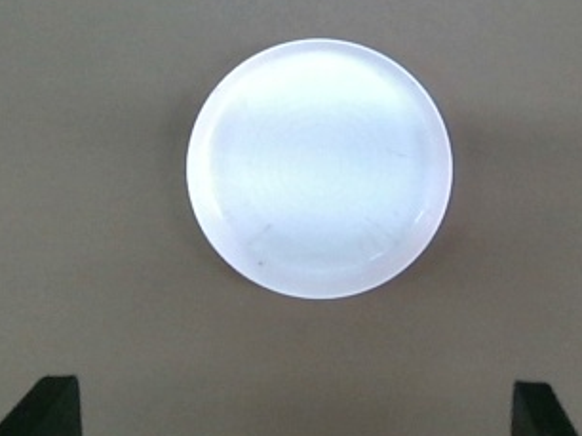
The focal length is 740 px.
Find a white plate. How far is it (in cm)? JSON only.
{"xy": [318, 164], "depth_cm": 52.6}
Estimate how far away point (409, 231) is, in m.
0.532
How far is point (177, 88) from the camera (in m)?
0.522
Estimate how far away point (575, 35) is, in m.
0.521
